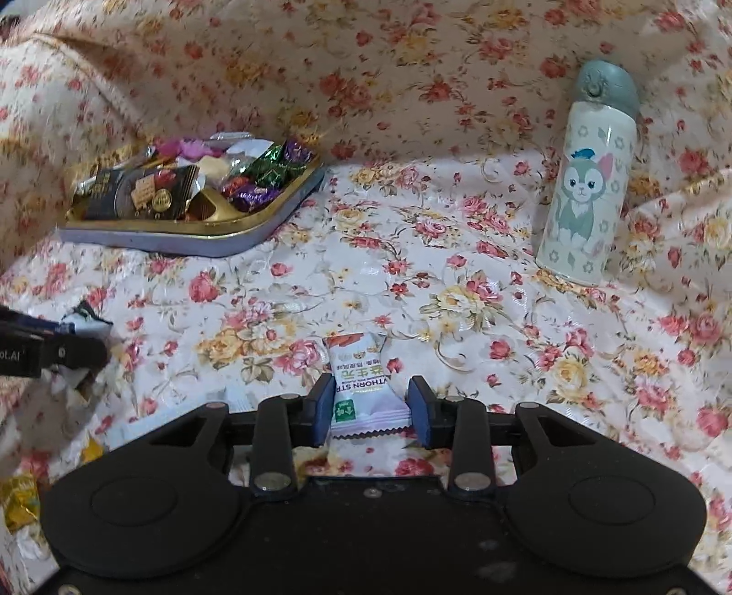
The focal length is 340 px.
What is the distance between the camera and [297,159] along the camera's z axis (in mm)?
320

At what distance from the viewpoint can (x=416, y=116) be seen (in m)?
0.317

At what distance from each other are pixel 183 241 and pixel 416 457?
8.83 inches

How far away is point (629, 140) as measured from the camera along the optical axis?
0.647ft

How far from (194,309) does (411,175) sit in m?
0.258

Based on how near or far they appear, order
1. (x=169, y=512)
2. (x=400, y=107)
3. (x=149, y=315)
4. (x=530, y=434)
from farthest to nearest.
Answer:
(x=400, y=107) > (x=149, y=315) > (x=530, y=434) > (x=169, y=512)

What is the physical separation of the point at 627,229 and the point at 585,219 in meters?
0.067

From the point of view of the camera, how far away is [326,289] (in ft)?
0.753

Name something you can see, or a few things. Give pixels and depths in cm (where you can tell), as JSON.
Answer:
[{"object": "small white hawthorn strip packet", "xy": [357, 361], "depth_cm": 15.4}, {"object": "yellow wrapper", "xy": [18, 499]}, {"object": "tray", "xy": [183, 238], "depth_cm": 23.2}]

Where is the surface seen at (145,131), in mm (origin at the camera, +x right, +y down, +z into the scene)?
(-335, -246, 370)

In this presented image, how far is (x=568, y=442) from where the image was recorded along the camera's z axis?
70 millimetres

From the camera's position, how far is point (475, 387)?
17.5cm

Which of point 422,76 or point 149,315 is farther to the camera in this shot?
point 422,76

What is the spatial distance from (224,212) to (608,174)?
303 mm

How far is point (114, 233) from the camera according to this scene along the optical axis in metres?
0.242

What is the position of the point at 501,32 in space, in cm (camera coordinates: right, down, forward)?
(10.7, -22.8, 21.0)

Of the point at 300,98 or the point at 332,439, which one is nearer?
the point at 332,439

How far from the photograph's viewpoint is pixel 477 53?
9.38 inches
